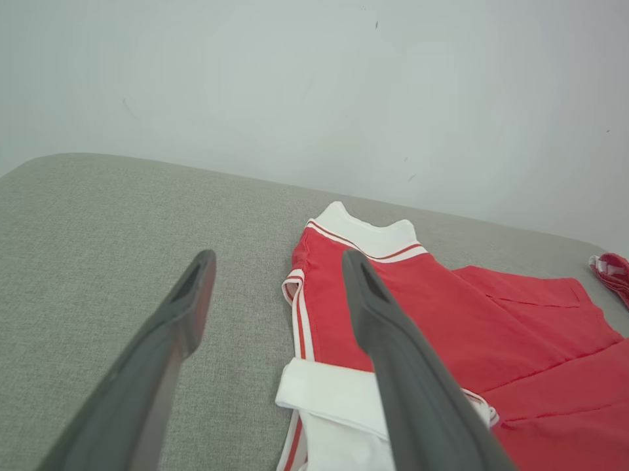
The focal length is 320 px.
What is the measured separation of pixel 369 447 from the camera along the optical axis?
0.597ft

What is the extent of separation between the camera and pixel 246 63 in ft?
1.689

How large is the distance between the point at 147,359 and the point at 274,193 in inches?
14.68

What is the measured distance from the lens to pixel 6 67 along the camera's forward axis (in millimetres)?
442

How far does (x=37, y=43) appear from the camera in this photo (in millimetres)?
436

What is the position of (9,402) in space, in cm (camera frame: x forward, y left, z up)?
(15.8, 17.5, -9.8)

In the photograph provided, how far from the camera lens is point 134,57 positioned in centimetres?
47.7

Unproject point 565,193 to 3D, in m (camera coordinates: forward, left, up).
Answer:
(0.787, -0.576, 0.096)

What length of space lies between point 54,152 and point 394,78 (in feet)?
2.114

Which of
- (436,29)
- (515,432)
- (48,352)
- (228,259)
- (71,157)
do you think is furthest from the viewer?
(436,29)

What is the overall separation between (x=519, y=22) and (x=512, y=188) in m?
0.337

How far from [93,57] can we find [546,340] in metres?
0.711

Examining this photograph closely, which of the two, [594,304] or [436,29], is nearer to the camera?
[594,304]

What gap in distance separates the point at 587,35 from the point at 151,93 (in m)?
0.778

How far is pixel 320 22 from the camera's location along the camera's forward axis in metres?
0.501

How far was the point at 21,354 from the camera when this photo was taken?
179 mm

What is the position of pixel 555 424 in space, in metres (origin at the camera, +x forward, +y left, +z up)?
(0.244, -0.172, -0.136)

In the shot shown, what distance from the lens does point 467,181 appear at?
2.377 ft

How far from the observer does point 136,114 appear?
0.526 meters

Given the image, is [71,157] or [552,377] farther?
[71,157]

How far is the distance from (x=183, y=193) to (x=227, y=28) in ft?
0.999

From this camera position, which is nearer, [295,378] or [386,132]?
[295,378]

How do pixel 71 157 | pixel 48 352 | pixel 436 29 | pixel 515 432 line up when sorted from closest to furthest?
pixel 48 352 → pixel 515 432 → pixel 71 157 → pixel 436 29
